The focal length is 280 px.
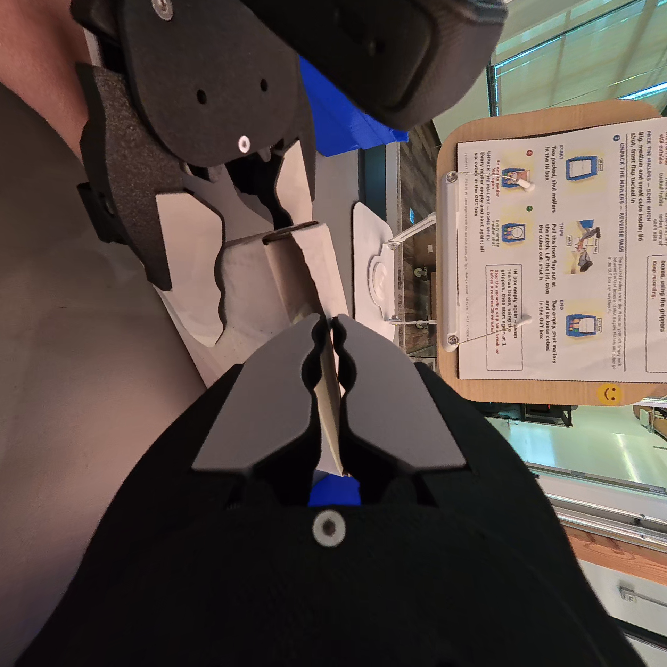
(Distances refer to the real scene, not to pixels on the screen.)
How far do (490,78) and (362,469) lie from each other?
4.84 m

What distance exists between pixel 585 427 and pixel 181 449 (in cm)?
547.5

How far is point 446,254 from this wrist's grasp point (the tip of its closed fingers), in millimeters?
246

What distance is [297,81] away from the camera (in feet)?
0.40

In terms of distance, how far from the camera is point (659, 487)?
2924 mm

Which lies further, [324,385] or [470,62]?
[324,385]

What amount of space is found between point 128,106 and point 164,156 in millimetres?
15

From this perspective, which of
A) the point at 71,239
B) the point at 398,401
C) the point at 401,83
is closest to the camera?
the point at 401,83

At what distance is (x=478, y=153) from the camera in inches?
13.02

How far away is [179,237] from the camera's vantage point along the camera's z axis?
0.376 ft

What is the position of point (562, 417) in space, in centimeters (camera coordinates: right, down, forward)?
(349.1, 128.6, 427.1)

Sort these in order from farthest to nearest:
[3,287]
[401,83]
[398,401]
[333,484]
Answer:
[333,484] → [3,287] → [398,401] → [401,83]

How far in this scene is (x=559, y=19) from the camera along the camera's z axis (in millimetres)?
2744

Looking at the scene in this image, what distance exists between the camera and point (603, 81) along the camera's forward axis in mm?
3445

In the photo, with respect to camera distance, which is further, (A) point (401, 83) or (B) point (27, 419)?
(B) point (27, 419)

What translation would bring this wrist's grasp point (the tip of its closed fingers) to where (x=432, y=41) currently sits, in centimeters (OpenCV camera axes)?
(2.0, -4.7, -9.4)

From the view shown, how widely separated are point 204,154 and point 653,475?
488.5 cm

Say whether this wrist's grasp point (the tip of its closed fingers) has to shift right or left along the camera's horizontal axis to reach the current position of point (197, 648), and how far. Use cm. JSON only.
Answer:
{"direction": "left", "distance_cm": 1.7}

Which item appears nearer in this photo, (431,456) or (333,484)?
(431,456)

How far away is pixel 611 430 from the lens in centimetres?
381.9

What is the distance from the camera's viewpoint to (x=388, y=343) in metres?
0.11

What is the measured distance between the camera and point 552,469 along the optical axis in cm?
334.6

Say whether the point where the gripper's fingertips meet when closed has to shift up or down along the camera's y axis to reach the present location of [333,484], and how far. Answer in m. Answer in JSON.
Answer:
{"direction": "down", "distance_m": 0.181}

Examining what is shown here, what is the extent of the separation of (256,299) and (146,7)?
0.10 m

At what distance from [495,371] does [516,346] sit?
0.126 feet

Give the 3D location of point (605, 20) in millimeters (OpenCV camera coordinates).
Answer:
(2685, -3090, 2764)

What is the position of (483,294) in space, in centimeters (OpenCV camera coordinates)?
(18.0, -4.7, 33.5)
